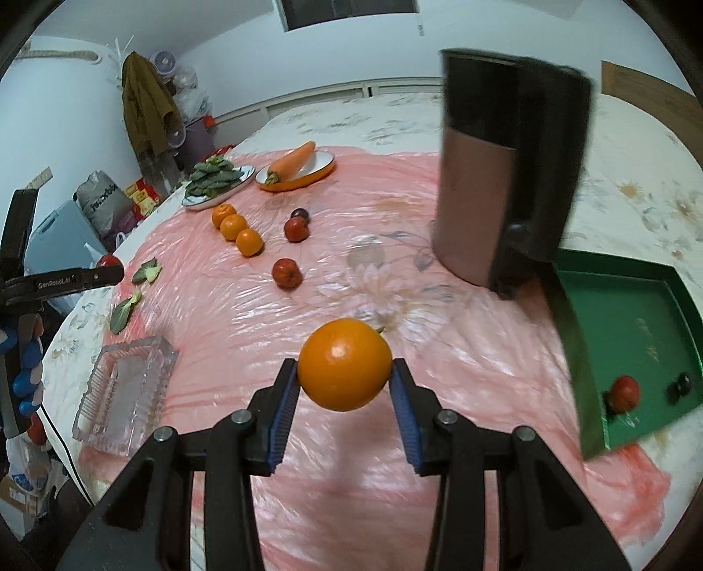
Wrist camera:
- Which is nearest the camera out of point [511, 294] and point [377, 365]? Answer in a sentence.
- That would be point [377, 365].
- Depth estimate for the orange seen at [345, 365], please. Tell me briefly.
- Roughly 10 cm.
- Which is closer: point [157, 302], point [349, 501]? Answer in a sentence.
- Point [349, 501] sits closer.
